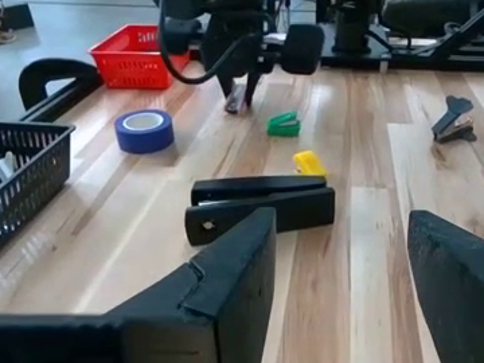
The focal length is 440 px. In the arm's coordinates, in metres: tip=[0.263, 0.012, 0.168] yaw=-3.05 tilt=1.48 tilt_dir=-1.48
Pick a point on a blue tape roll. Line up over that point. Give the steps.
Blue tape roll: at (144, 125)
Spot straight below the gripper: below the image
Offset right in the image ~ -0.185 m
Offset up in the image ~ 0.355 m
Image right, in the arm's axes = (cos(yaw), sin(yaw)) = (cos(-3.05), sin(-3.05)) = (-0.996, -0.091)
Image up, in the arm's axes = (-sin(yaw), cos(yaw)) = (0.091, -0.996)
Move = offset right * image right + offset up * image up = -0.185 * (-0.996, -0.091) + 0.355 * (0.091, -0.996) = (0.217, -0.337) m
Target = tip + move = (0.263, 0.012) + (0.217, -0.337) = (0.480, -0.325) m
Distance to move = sqrt(0.217**2 + (-0.337)**2) = 0.401 m
Lined up already (within 0.02 m)? 0.401 >= 0.02, so no
